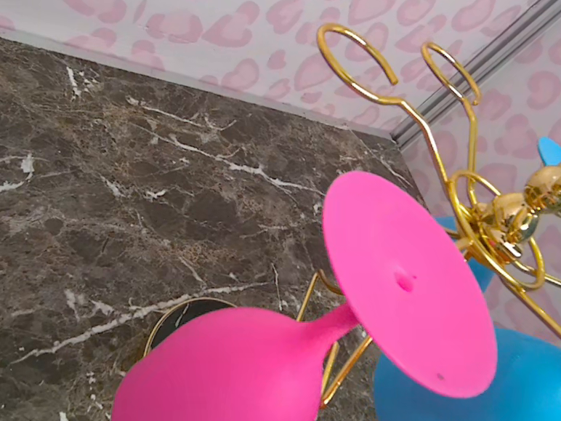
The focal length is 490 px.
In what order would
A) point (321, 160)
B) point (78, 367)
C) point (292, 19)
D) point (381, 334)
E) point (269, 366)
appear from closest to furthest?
1. point (381, 334)
2. point (269, 366)
3. point (78, 367)
4. point (292, 19)
5. point (321, 160)

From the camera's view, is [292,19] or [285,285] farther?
[292,19]

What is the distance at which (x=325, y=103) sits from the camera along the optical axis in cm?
86.0

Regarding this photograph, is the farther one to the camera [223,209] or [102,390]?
[223,209]

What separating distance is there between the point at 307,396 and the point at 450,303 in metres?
0.07

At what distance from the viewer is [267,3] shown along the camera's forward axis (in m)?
0.64

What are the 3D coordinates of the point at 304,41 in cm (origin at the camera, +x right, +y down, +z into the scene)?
(3.0, -23.4, 72.1)

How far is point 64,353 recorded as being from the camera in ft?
1.25

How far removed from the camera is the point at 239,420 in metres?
0.20

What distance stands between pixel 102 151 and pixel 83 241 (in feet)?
0.36

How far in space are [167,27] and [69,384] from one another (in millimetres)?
423

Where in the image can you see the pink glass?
(222, 408)

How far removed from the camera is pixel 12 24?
20.42 inches

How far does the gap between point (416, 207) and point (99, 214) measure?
0.36 m

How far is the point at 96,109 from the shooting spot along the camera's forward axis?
532 millimetres

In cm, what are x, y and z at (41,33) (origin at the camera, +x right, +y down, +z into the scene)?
(-28.0, -19.3, 54.0)

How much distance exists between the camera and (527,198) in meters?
0.24

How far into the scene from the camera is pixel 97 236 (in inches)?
17.86
